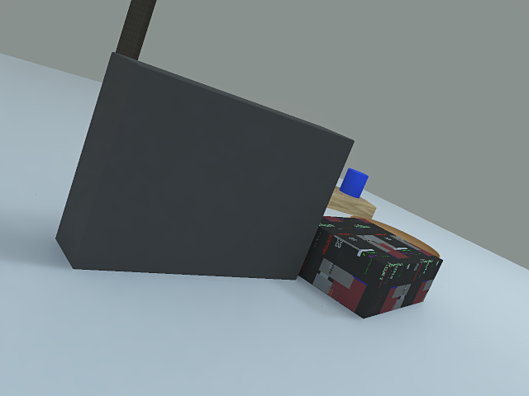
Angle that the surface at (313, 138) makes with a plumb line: 0°
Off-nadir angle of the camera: 78°
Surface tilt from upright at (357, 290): 0°
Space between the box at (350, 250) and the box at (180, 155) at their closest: 6 millimetres
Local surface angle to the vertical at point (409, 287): 0°
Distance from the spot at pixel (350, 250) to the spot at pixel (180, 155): 184 millimetres
